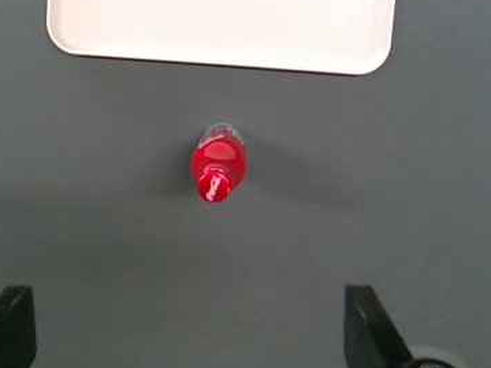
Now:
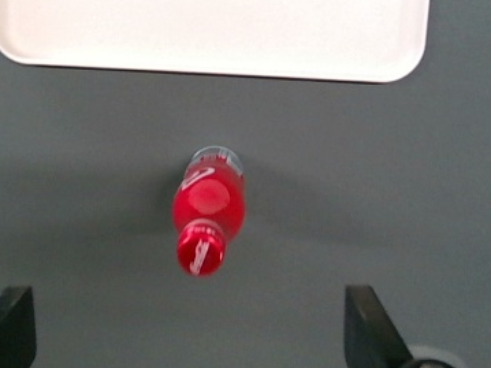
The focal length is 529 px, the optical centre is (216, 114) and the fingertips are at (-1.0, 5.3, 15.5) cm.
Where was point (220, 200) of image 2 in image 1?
[229, 154]
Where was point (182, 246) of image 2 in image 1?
[200, 182]
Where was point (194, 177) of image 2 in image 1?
[208, 139]
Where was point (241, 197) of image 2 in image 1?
[244, 158]
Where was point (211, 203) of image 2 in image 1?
[222, 154]
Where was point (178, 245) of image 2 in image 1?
[198, 180]
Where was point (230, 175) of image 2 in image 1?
[235, 141]
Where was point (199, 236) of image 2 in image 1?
[213, 173]
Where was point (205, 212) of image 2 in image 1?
[218, 159]
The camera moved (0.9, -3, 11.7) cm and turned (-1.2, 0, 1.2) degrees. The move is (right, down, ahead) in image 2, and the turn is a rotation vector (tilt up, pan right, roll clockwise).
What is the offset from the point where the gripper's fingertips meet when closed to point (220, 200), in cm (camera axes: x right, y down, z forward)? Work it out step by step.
Same point in image 1: (229, 154)
Lens distortion: small
Without the rotation = (229, 154) rotated by (1.2, 0, -1.2) degrees = (230, 143)
Shift in y = 143 - 200 = -57 px
Pixels from centre = 143 - 114 = 29 px
Depth = (focal length · move down - pixels from centre · move ahead) / shift = (529 · (-3) - 29 · 11.7) / (-57) = (-1587 - 339.3) / (-57) = -1926.3 / (-57) = 33.8 cm
Right of the camera = (x - centre x) · depth / focal length = (220 - 216) · 33.8 / 529 = 0.3 cm
Down from the camera = (y - centre y) · depth / focal length = (200 - 114) · 33.8 / 529 = 5.5 cm
Offset = (right, down, depth) - fingertips = (0.3, 5.5, 33.8) - (-1.0, 5.3, 15.5) = (1.3, 0.2, 18.3) cm
Between the fingers? no
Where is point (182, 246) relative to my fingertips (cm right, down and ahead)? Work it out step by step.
Same point in image 1: (200, 182)
Lens distortion: small
Without the rotation = (200, 182) rotated by (1.2, 0, -1.2) degrees = (201, 171)
Shift in y = 171 - 246 = -75 px
Pixels from centre = 171 - 114 = 57 px
Depth = (focal length · move down - pixels from centre · move ahead) / shift = (529 · (-3) - 57 · 11.7) / (-75) = (-1587 - 666.9) / (-75) = -2253.9 / (-75) = 30.1 cm
Right of the camera = (x - centre x) · depth / focal length = (182 - 216) · 30.1 / 529 = -1.9 cm
Down from the camera = (y - centre y) · depth / focal length = (246 - 114) · 30.1 / 529 = 7.5 cm
Offset = (right, down, depth) - fingertips = (-1.9, 7.5, 30.1) - (-1.0, 5.3, 15.5) = (-0.9, 2.2, 14.6) cm
Between the fingers? no
